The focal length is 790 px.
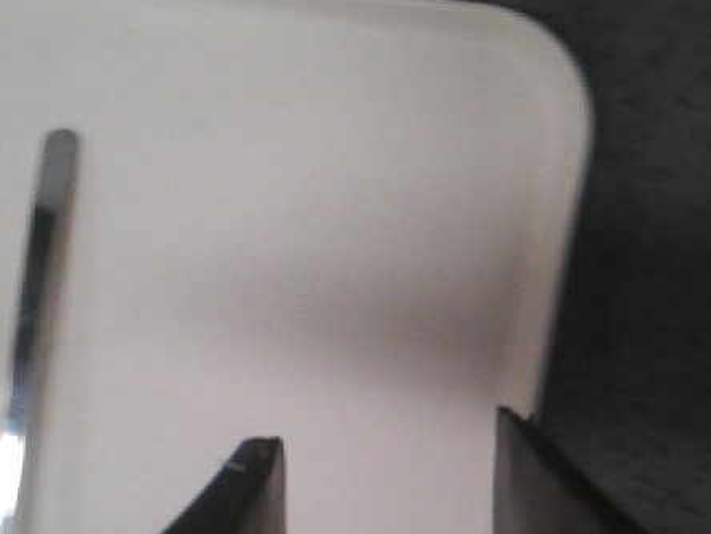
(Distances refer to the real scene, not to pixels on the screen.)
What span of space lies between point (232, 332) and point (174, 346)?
0.055 feet

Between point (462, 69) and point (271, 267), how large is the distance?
0.251 ft

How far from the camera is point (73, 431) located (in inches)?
9.00

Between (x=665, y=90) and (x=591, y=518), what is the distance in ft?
0.55

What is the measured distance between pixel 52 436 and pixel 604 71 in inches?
7.35

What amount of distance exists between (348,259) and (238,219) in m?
0.03

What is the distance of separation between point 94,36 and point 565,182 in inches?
5.32

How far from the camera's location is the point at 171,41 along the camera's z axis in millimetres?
222

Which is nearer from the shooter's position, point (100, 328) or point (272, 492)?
point (272, 492)

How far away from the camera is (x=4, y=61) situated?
224mm

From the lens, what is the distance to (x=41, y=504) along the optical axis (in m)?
0.23

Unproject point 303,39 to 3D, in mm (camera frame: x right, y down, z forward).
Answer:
(-14, -63, 220)

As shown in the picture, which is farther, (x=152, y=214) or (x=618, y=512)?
(x=152, y=214)

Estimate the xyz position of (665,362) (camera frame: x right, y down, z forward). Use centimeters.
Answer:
(8.8, 2.7, 22.3)

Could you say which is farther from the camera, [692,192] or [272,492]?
[692,192]

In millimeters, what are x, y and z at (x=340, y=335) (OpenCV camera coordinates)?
(-4, 19, 225)

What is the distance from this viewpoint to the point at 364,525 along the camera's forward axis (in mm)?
227

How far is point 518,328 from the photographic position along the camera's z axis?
22.3 centimetres

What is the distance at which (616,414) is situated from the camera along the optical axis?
224 mm

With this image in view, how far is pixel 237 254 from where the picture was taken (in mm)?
225

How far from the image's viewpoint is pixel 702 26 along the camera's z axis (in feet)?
0.72
